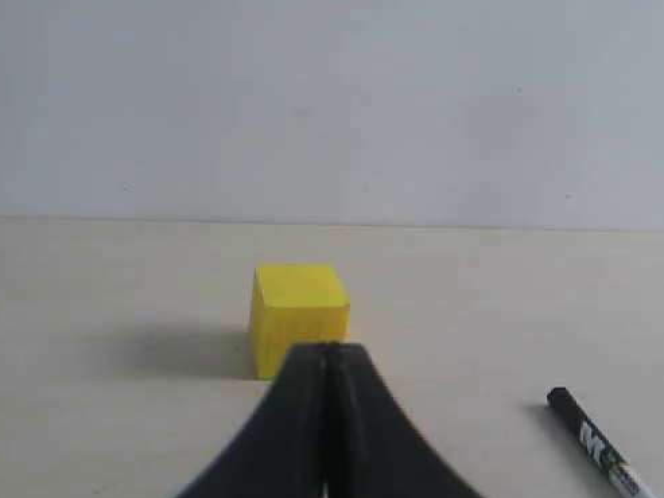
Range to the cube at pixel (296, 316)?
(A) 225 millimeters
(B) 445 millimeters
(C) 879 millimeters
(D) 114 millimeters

(B)

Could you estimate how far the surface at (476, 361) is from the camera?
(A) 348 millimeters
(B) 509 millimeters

(B)

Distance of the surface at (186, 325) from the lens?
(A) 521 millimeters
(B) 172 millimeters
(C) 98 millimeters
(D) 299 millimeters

(A)

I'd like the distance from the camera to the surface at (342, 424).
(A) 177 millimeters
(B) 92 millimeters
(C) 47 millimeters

(B)

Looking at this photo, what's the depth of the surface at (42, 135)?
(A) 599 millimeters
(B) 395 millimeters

(A)

